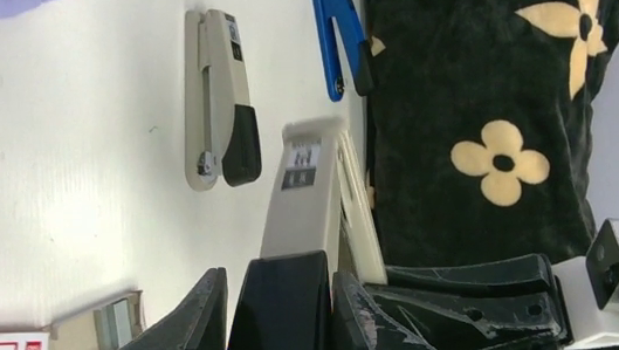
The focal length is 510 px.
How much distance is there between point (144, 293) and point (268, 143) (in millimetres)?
216

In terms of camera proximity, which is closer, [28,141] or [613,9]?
[28,141]

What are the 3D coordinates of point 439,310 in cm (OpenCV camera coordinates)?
(7.7, 8.1, 29.8)

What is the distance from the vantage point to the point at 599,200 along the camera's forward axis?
2.515 feet

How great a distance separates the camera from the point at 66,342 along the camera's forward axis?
0.33m

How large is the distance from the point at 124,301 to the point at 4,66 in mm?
178

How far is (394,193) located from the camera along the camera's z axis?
0.72m

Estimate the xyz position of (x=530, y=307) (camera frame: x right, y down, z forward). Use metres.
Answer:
(0.129, 0.077, 0.294)

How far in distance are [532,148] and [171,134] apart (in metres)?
0.44

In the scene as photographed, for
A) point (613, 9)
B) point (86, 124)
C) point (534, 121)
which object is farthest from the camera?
point (613, 9)

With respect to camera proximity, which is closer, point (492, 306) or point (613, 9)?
point (492, 306)

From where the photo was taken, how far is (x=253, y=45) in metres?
0.52

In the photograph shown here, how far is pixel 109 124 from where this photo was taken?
1.186 ft

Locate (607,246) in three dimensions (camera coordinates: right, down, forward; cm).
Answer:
(16.9, 4.1, 29.1)

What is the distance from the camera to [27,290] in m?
0.30

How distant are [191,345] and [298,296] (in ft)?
0.16

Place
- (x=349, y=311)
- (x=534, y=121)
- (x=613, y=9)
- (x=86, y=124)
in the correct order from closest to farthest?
(x=349, y=311), (x=86, y=124), (x=534, y=121), (x=613, y=9)

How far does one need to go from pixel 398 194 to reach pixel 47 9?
1.664 feet

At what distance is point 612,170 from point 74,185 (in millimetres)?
737

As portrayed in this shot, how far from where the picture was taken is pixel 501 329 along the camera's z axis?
0.29m

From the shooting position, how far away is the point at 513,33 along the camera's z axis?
2.065 feet

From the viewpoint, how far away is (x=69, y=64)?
1.095 ft

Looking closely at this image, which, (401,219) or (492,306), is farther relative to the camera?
(401,219)
